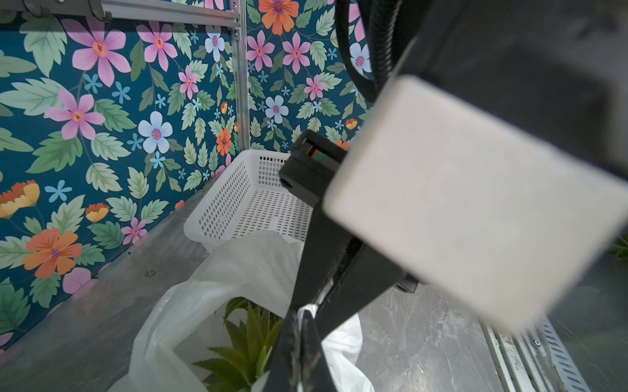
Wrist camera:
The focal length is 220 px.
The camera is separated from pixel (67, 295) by 15 in.
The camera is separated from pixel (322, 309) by 4 in.
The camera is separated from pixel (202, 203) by 18 in.
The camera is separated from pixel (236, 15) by 24 in.
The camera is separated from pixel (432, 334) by 16 in.
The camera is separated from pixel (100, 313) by 15 in.
